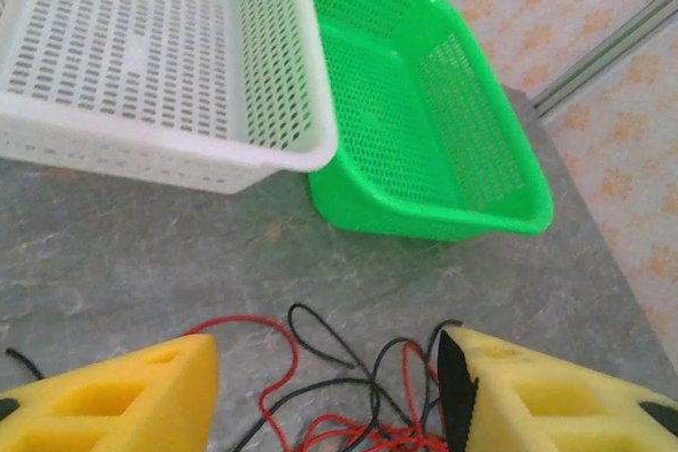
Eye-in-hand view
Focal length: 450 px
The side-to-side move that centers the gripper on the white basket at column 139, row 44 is 17.6 cm to the left.
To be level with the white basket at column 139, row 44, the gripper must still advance 36.1 cm.
